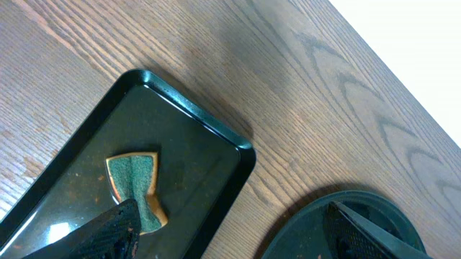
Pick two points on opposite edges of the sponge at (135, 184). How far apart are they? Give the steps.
Real size ≈ 9.0 cm
Edge pixels: (130, 153), (143, 233)
Size in the image = √((143 - 130)² + (233 - 153)²) = 81 px
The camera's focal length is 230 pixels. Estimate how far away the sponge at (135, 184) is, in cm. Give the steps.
Distance from the camera = focal length × real size / size in the image = 230 × 9.0 / 81 = 25.6 cm
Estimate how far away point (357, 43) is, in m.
0.43
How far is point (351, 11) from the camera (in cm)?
39.5
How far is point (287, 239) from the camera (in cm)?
34.0
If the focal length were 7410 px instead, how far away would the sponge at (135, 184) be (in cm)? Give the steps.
Distance from the camera = focal length × real size / size in the image = 7410 × 9.0 / 81 = 823.3 cm
